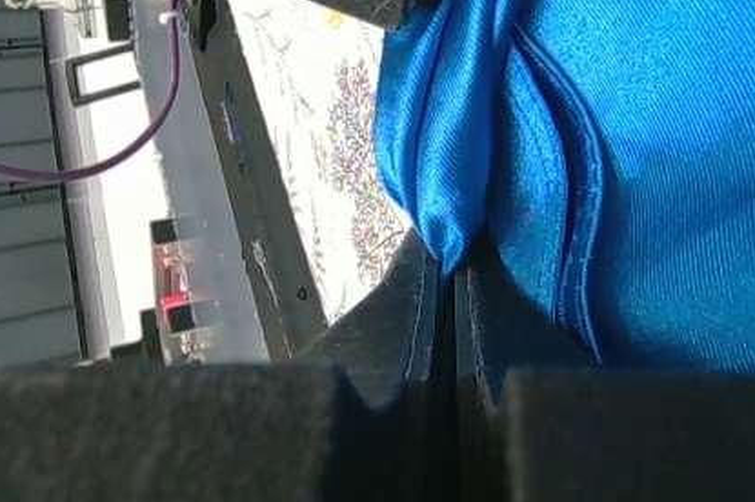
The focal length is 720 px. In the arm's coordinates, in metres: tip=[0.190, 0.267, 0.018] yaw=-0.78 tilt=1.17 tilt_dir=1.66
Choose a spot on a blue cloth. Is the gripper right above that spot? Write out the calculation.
Blue cloth: at (721, 75)
Spot straight below the gripper: (451, 240)
Gap right in the image ≈ 0.062 m
Gap up in the image ≈ 0.041 m
Image right, in the arm's axes = (cos(yaw), sin(yaw)) = (cos(-0.78), sin(-0.78)) = (0.711, -0.703)
Image up, in the arm's axes = (-sin(yaw), cos(yaw)) = (0.703, 0.711)
Move = gap right × image right + gap up × image up = 0.062 × (0.711, -0.703) + 0.041 × (0.703, 0.711) = (0.073, -0.014) m
Goal = tip + move = (0.190, 0.267) + (0.073, -0.014) = (0.263, 0.253) m
Length of the move = √(0.073² + (-0.014)²) = 0.074 m
Lined up (within 0.02 m)? 0.074 ≥ 0.02, so no
